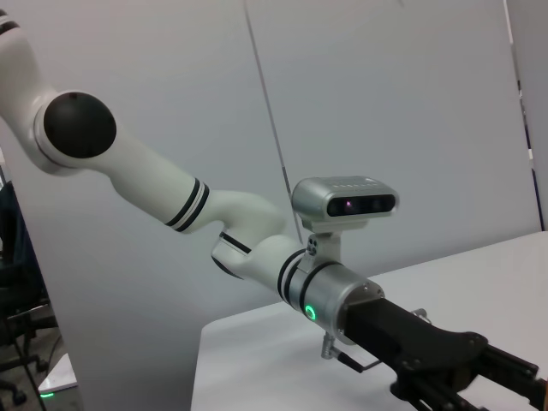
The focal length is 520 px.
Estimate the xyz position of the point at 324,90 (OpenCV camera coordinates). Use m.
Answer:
(0.073, -0.192, 0.854)

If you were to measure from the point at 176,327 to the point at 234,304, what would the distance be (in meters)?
0.10

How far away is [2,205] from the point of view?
2.99 m

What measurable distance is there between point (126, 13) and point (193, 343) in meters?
0.54

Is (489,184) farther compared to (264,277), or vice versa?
(489,184)

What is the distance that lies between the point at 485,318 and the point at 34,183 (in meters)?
0.68

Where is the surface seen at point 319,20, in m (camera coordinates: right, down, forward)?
(0.064, -0.299, 0.836)

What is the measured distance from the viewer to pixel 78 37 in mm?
784

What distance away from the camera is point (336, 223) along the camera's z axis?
0.49m

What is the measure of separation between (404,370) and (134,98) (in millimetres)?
605

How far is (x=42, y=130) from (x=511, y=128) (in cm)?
75.8

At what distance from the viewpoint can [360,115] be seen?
871 millimetres

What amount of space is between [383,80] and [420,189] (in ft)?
0.66

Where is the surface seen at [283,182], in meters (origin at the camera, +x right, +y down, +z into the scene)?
(0.007, -0.040, 0.867)

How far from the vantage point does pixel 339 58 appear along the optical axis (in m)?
0.85

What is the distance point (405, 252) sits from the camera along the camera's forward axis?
3.026ft

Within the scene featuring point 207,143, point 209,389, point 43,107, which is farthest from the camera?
point 207,143

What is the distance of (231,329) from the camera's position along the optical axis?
815 millimetres

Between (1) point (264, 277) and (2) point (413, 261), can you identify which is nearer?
(1) point (264, 277)

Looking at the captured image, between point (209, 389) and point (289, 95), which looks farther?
point (289, 95)

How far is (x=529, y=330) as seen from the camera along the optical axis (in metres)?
0.61

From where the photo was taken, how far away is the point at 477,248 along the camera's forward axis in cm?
92.3

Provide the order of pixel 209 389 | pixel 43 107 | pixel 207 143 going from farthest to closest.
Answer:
pixel 207 143 > pixel 209 389 > pixel 43 107
